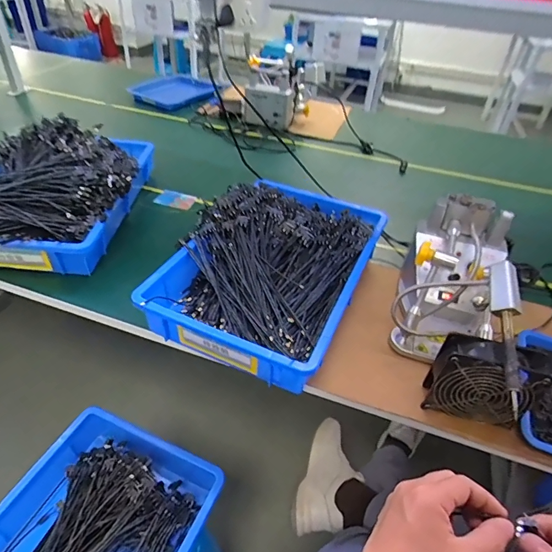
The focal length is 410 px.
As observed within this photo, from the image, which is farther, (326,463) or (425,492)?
(326,463)

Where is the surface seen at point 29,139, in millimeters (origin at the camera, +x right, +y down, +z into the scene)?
(-514, -284, 846)

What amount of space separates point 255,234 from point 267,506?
89.4cm

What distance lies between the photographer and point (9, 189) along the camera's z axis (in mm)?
721

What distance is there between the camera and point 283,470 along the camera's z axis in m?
1.249

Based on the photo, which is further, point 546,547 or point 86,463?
point 86,463

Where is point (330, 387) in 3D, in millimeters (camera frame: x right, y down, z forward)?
(77, 159, 585)

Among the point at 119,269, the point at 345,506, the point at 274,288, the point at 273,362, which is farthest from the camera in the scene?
the point at 119,269

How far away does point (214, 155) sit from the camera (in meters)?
1.288

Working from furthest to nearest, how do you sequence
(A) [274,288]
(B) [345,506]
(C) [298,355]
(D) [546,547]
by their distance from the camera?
(B) [345,506] > (A) [274,288] > (C) [298,355] > (D) [546,547]

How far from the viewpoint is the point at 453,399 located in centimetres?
53.0

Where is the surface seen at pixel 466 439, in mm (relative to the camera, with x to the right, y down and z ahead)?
(249, 215, 539)

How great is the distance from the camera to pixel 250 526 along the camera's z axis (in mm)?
1184

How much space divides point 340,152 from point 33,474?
3.620ft

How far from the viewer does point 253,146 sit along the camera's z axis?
1.237 metres

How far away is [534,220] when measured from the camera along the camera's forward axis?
2.995 feet

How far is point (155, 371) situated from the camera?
4.594 feet

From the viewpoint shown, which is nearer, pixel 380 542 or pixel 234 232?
pixel 380 542

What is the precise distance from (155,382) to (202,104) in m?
0.980

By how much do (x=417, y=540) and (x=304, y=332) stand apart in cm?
33.3

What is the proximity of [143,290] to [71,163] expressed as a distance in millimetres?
326

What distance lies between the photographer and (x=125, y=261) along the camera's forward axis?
0.887 metres

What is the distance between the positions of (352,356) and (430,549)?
0.304m
